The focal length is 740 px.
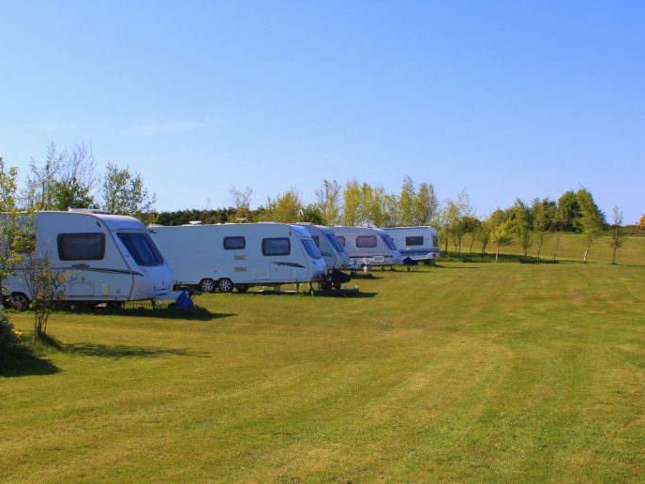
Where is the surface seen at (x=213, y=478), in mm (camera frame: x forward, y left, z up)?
(5451, 806, -1749)

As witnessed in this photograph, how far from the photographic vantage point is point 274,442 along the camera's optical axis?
21.3 ft

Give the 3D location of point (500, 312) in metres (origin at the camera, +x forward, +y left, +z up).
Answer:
(20.04, -4.82, -1.92)

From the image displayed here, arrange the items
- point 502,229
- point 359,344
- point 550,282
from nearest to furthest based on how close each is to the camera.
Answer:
point 359,344 → point 550,282 → point 502,229

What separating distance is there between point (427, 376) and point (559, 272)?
3002 cm

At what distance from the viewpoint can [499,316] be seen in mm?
19069

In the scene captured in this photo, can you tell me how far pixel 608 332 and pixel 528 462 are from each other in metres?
10.4

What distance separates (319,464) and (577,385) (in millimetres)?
4676

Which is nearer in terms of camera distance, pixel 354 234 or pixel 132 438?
pixel 132 438

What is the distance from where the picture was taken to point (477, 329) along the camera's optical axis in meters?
16.1

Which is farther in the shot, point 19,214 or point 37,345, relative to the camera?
point 19,214

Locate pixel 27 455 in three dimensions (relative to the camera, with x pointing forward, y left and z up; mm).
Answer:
(5932, 2367, -1713)

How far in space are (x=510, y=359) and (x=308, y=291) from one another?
15342 mm

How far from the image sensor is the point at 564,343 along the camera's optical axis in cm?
1359

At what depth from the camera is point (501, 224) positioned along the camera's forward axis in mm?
64722

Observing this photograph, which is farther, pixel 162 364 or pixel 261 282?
pixel 261 282

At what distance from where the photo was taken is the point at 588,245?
5885 centimetres

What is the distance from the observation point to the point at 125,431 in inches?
266

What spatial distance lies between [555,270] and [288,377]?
3296cm

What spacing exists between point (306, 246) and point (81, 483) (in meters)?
21.3

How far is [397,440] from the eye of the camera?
259 inches

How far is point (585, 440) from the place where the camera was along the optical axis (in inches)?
260

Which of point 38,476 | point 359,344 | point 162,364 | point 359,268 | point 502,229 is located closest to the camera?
point 38,476
